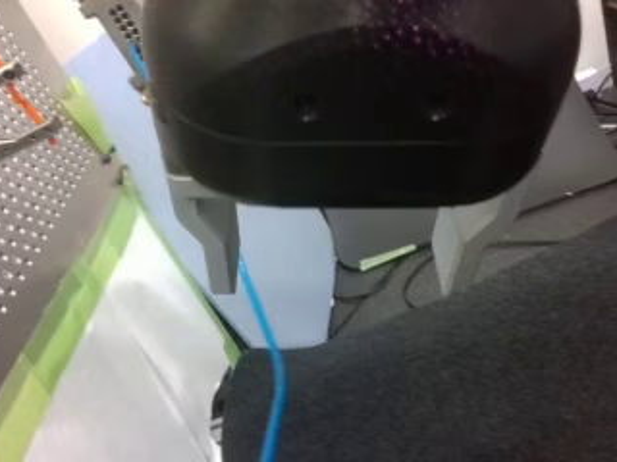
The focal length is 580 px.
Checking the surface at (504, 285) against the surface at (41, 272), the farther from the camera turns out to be the surface at (504, 285).
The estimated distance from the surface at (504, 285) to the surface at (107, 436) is 0.55 m.
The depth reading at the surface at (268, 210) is 1.10 m.
